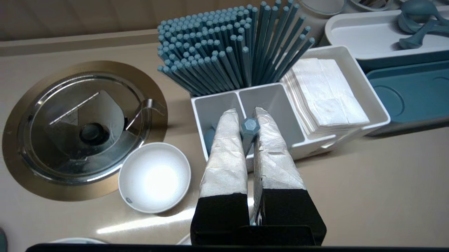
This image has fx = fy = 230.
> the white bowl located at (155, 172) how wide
11.1 cm.
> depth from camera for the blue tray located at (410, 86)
47.2 cm.
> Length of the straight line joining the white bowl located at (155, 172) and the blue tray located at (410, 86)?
53.7 cm.
